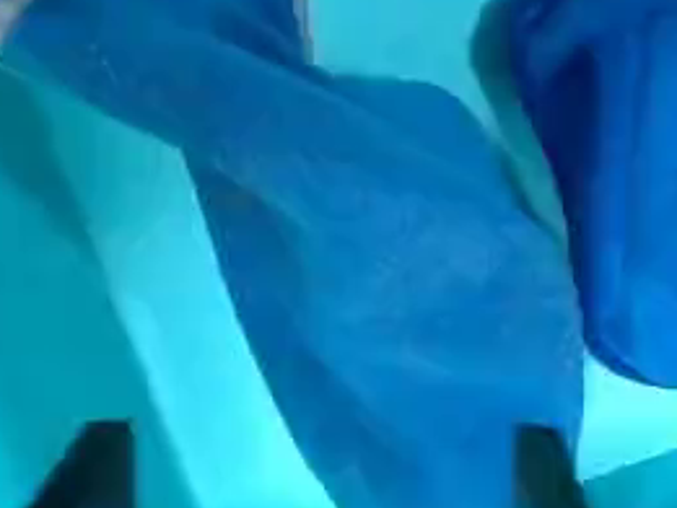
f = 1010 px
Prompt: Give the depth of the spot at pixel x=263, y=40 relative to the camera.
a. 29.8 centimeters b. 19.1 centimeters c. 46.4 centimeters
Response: b.

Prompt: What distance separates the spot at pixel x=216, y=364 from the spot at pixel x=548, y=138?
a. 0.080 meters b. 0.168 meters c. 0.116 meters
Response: c.

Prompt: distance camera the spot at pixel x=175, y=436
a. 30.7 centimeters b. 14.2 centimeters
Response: a.

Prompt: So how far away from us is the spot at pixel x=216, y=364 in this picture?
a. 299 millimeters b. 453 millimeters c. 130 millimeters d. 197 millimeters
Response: a.

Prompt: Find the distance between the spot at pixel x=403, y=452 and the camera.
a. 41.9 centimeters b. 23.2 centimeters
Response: b.

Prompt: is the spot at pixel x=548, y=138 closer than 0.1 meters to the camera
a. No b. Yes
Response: a.

